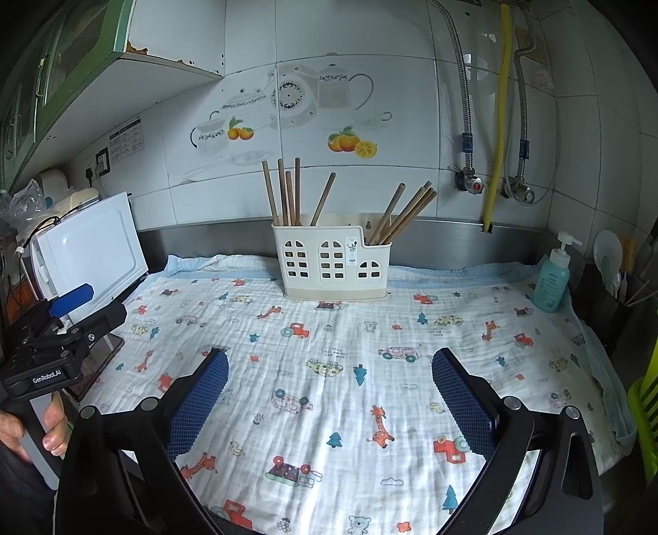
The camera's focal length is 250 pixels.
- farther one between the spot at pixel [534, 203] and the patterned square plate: No patterned square plate in view.
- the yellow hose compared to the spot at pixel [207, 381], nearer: The spot at pixel [207, 381].
